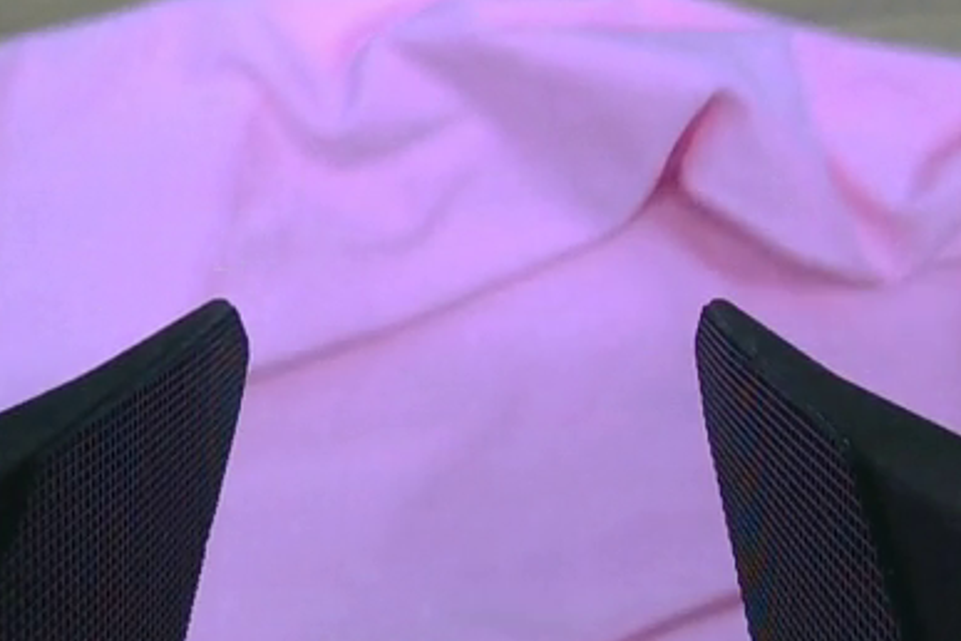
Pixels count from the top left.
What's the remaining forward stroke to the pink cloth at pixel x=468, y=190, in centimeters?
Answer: 9.0 centimetres
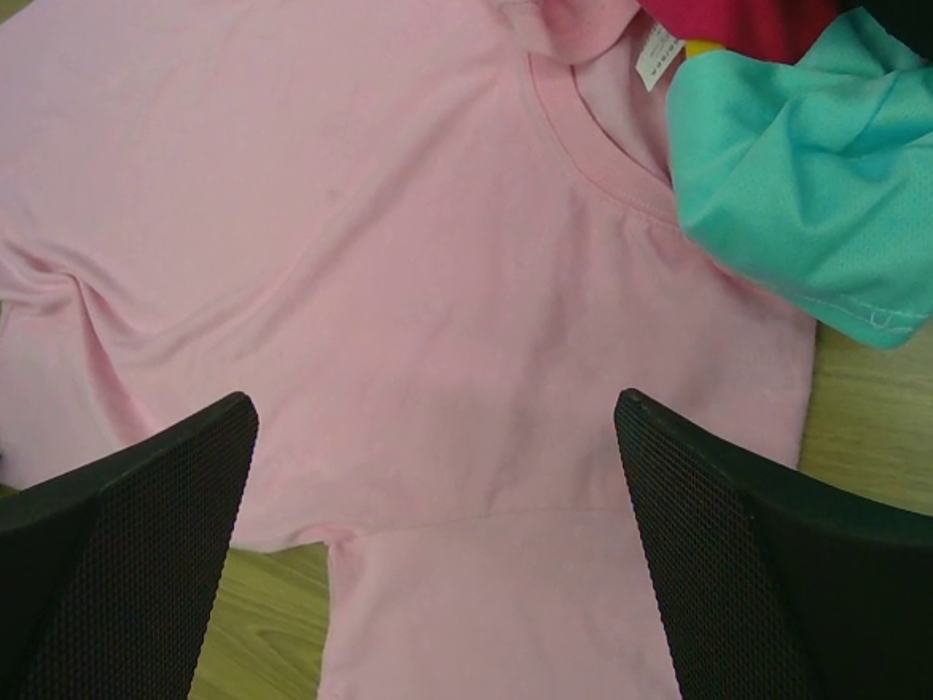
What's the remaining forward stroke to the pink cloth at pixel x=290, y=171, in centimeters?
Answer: 21.8 centimetres
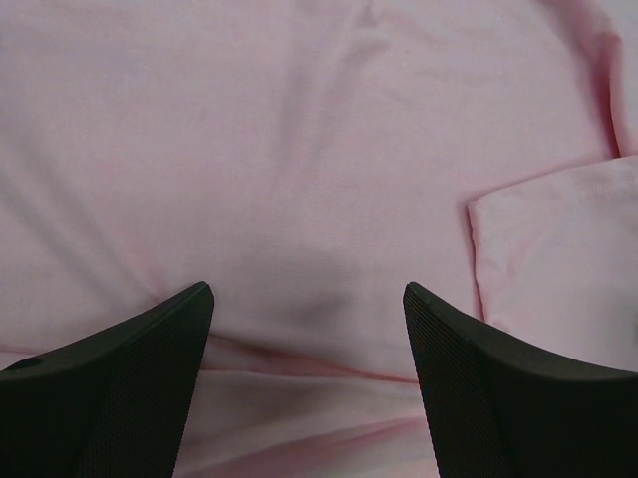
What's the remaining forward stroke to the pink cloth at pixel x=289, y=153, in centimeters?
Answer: 5.8 centimetres
